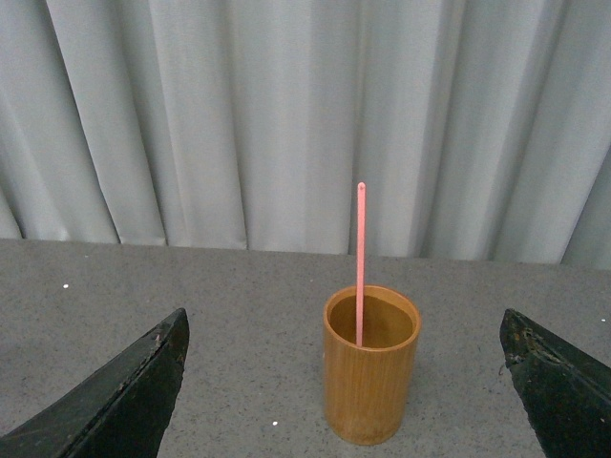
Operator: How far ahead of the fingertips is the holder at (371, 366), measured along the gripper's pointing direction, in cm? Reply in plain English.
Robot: In the gripper's forward direction, the gap from the tips to the holder at (371, 366) measures 13.3 cm.
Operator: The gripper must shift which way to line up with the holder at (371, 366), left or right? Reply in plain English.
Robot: For alignment with the holder at (371, 366), the direction of travel is right.
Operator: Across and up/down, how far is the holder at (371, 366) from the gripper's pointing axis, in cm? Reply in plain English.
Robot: To line the gripper up with the holder at (371, 366) in its own frame, it should move 4.4 cm to the right and 17.3 cm down.
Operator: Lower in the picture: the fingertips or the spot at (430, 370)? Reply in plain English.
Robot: In the picture, the spot at (430, 370) appears lower than the fingertips.
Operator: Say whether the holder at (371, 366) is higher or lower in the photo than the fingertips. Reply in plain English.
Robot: The holder at (371, 366) is lower in the photo.
